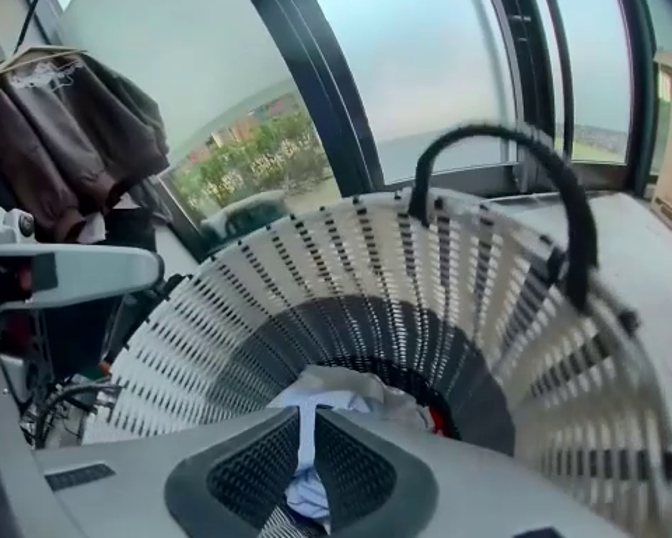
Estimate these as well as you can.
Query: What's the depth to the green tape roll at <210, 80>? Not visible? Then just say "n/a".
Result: n/a
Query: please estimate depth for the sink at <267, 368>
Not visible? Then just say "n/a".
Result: n/a
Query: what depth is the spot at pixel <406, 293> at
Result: 229 millimetres
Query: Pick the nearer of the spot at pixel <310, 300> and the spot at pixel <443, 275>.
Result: the spot at pixel <443, 275>
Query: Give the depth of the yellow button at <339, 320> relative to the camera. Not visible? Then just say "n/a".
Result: n/a
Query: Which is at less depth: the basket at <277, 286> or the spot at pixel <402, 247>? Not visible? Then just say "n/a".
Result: the spot at pixel <402, 247>
